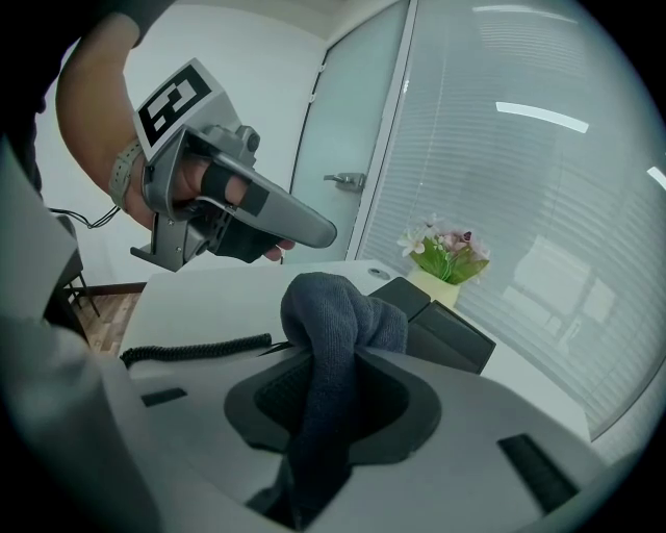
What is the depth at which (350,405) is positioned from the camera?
8.4cm

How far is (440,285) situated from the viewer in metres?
0.27

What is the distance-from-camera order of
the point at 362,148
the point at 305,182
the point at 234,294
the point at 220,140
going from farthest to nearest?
the point at 305,182
the point at 362,148
the point at 234,294
the point at 220,140

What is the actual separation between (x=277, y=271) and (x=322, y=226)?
0.756 feet

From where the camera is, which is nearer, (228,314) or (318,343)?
(318,343)

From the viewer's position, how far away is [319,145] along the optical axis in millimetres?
837

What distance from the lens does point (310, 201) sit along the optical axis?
95.0cm

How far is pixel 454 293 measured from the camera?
0.27 m

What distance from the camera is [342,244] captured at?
2.339 feet

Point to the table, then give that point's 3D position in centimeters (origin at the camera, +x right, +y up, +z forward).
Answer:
(239, 302), at (-13.8, -5.2, 20.6)

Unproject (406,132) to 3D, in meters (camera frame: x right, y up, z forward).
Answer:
(0.248, 0.463, 0.415)

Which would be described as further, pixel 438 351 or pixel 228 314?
pixel 228 314

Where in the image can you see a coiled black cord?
(199, 349)

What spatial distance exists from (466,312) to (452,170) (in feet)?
1.26

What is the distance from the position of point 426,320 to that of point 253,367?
0.439ft

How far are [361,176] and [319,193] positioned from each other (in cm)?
36.1

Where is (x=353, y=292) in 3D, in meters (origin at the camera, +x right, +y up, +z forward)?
(0.014, -0.019, 0.117)

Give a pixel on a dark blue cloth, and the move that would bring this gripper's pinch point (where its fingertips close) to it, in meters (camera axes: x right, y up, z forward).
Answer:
(330, 312), offset (0.004, 0.022, -0.003)

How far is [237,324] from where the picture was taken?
0.17 m

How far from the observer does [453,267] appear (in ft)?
0.89
